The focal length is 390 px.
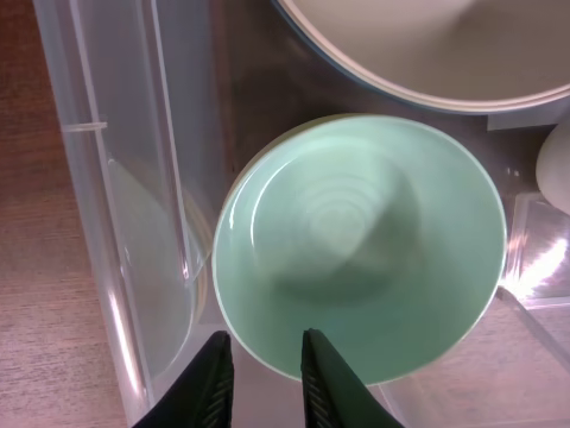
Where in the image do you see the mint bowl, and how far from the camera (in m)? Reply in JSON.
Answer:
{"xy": [359, 245], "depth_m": 0.214}

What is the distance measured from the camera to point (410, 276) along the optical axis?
0.676 feet

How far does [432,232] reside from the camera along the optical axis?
0.20 meters

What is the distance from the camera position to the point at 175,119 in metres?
0.20

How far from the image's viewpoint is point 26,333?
0.767ft

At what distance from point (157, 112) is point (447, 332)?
18.1cm

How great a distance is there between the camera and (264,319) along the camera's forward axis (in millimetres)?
193

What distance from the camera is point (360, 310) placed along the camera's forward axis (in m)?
0.21

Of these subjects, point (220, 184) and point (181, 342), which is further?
point (181, 342)

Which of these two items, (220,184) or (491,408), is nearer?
(220,184)

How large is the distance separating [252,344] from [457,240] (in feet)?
0.35

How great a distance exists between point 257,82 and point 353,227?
9.2cm

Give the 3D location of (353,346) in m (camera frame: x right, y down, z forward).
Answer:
(0.035, 0.067, 0.197)

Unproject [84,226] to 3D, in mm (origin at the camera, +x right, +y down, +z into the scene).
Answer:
(-115, 7, 217)

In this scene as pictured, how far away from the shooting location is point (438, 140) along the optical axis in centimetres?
16.0

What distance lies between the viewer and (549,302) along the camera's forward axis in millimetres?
254

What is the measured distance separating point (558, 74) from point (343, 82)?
9.3 cm

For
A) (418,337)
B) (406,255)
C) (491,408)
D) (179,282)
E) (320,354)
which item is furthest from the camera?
(491,408)
